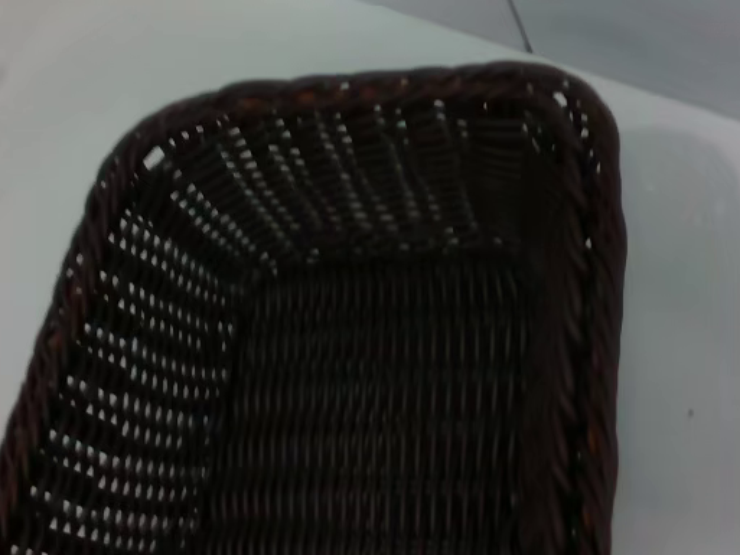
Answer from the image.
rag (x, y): Not in view.
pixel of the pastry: Not in view.
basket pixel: (351, 90)
